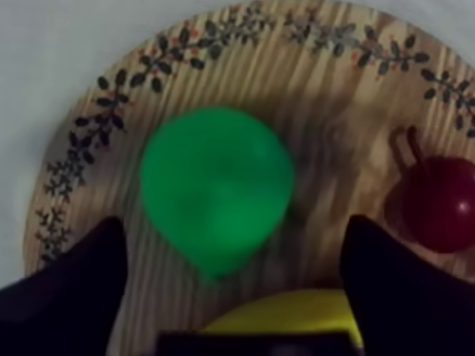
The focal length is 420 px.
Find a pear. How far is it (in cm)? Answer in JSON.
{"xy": [216, 187], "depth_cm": 17.1}
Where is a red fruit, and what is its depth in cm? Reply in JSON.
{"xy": [444, 203], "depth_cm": 18.5}
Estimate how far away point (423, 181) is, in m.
0.199
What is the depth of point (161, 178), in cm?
17.7
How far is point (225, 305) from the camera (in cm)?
23.7
